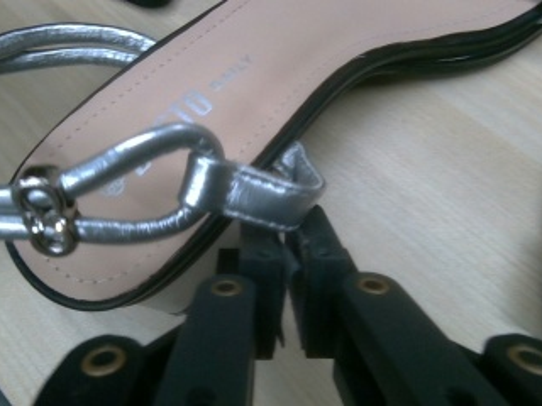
**How far from the camera would you say the spot at pixel column 273, row 159 is? A rough figure will do.**
0.09 meters

**If you measured straight from the spot at pixel column 273, row 159 to the spot at pixel column 256, row 269 with a ruler, what would you get? A rough figure will do.**
0.03 meters

**Pick the nearer of the spot at pixel column 425, row 220 and the spot at pixel column 256, row 269.**
the spot at pixel column 256, row 269

